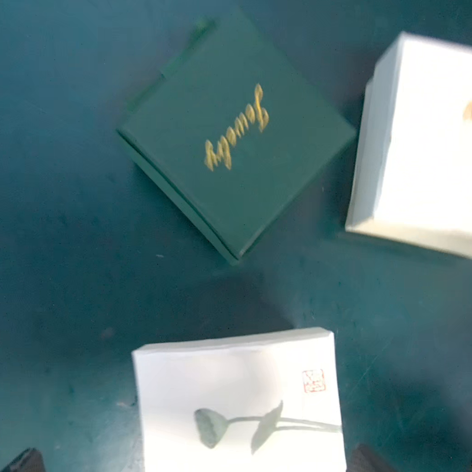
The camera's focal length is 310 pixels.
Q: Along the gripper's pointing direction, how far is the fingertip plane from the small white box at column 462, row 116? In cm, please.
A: 10.5 centimeters
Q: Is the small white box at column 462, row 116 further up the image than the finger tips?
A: yes
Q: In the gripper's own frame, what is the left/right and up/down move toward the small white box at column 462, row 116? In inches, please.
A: right by 5.2 inches, up by 3.3 inches
